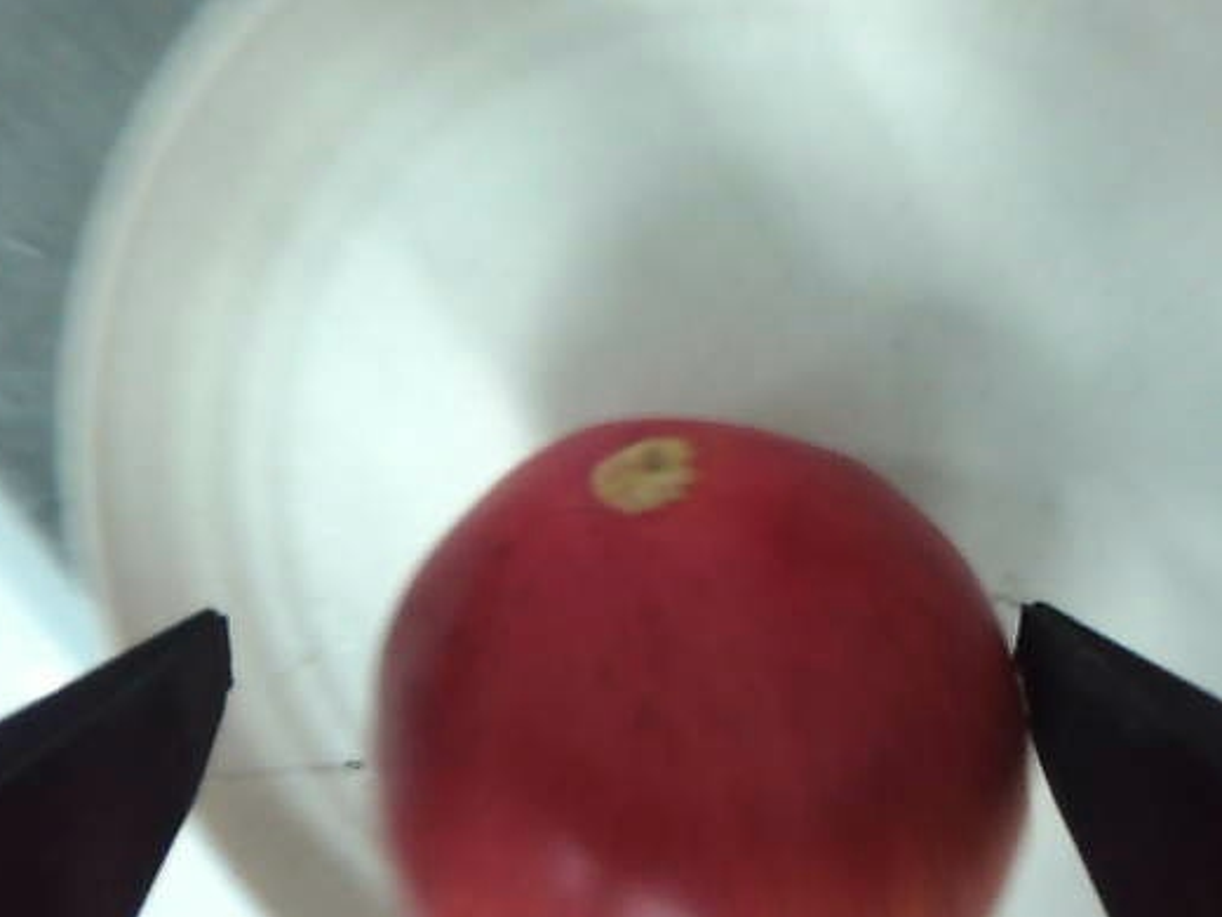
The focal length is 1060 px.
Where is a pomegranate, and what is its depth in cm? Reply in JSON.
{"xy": [699, 697], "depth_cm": 9.9}
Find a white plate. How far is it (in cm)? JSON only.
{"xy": [793, 132], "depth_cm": 14.7}
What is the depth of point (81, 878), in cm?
8.8
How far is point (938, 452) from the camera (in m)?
0.156
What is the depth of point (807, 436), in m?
0.159
